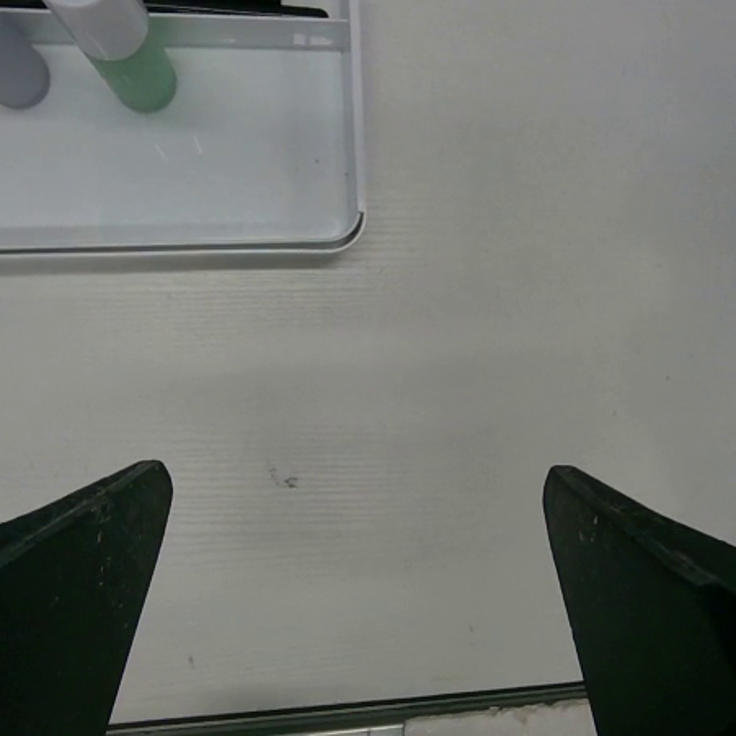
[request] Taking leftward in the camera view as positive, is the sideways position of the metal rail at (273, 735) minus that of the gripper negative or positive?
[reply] Positive
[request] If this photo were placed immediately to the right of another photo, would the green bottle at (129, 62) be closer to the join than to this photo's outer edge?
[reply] Yes
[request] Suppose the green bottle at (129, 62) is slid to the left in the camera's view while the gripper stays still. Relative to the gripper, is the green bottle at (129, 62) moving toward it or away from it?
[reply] Away from it
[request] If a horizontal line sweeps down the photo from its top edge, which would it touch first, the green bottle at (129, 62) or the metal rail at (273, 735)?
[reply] The green bottle
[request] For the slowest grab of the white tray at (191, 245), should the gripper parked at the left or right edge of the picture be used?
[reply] Right
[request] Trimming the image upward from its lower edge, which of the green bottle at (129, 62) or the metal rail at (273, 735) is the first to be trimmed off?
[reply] The metal rail
